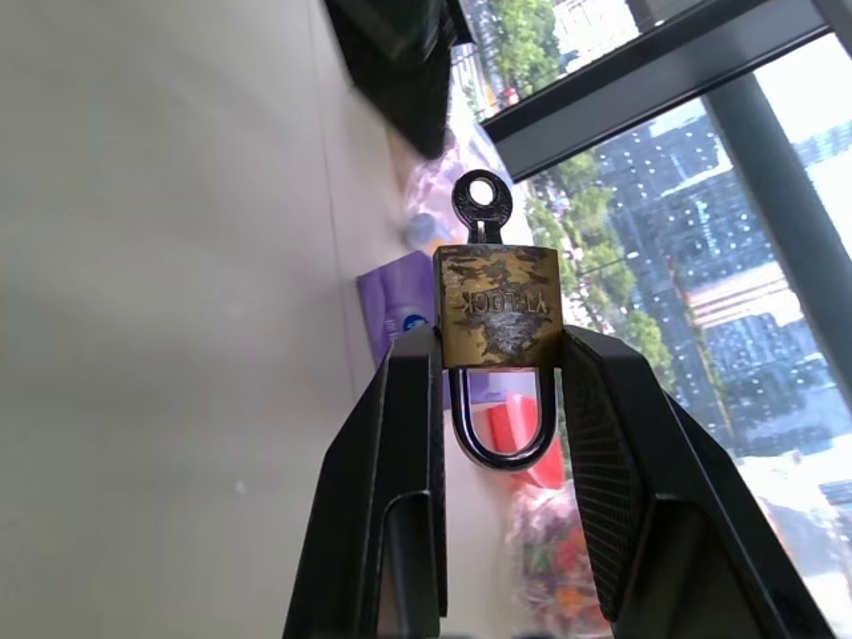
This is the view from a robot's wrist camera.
breadth of the brass padlock at (498, 292): 1 inch
physical length of the brass padlock at (498, 292): 3 inches
depth of the brass padlock at (498, 292): 4 inches
